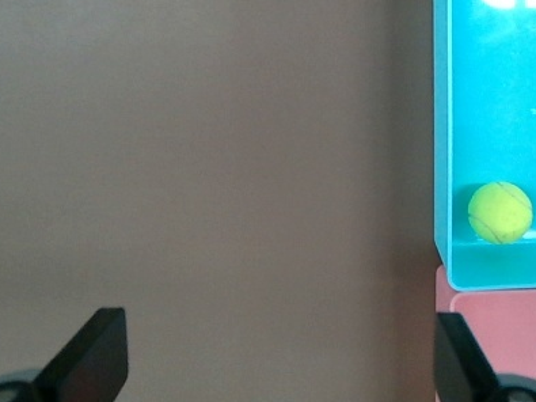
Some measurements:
Should the end effector go left or right so it's aligned with the ball at (500, 213)? Right.
How much more forward travel do the fingers need to be level with the ball at (500, 213)? Round it. 15 inches.
